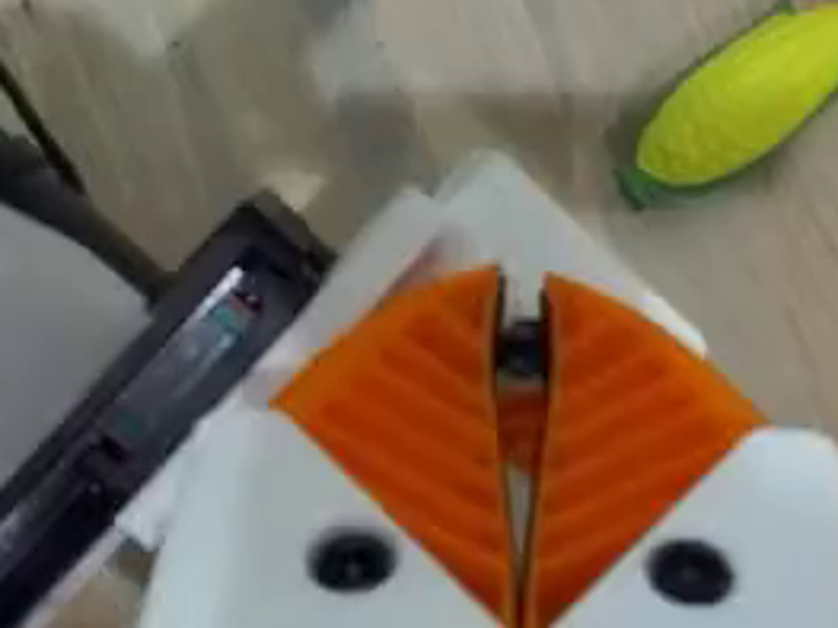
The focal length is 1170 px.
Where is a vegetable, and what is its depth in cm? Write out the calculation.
Position in the image: (747, 100)
Opposite edges: (709, 51), (776, 145)
Apparent size = √((776 - 709)² + (145 - 51)²) = 115 px
True size ≈ 3.4 cm
Distance = focal length × true size / apparent size = 1170 × 3.4 / 115 = 34.6 cm
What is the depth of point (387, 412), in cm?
15.0
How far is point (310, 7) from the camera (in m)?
0.364
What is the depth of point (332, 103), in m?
0.368
